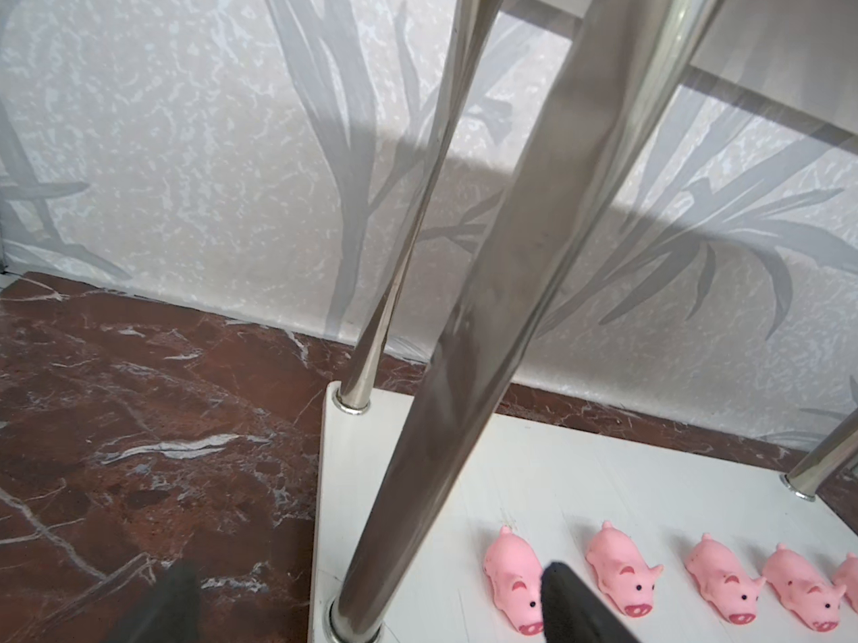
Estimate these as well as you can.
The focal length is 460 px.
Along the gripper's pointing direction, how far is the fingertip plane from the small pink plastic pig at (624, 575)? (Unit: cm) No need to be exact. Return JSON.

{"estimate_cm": 12}

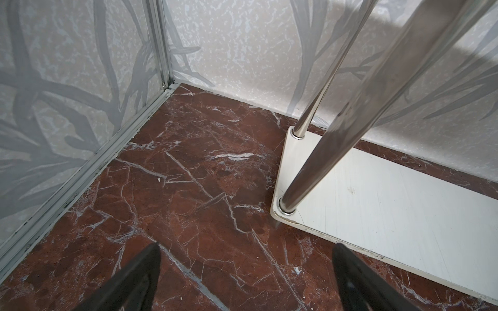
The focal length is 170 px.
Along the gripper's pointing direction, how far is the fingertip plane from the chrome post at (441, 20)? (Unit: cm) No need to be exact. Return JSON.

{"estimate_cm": 4}

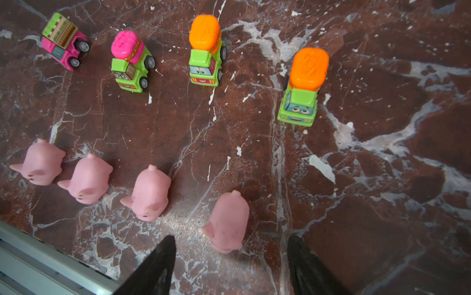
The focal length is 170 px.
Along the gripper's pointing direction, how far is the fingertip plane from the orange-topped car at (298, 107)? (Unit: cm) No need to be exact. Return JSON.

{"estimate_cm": 7}

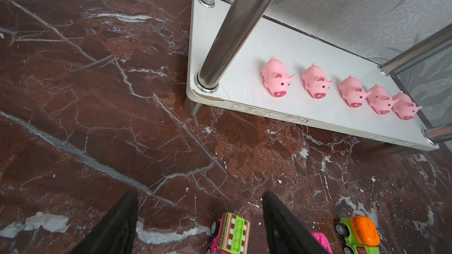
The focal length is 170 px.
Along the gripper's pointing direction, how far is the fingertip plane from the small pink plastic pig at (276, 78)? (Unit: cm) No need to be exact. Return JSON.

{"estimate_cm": 14}

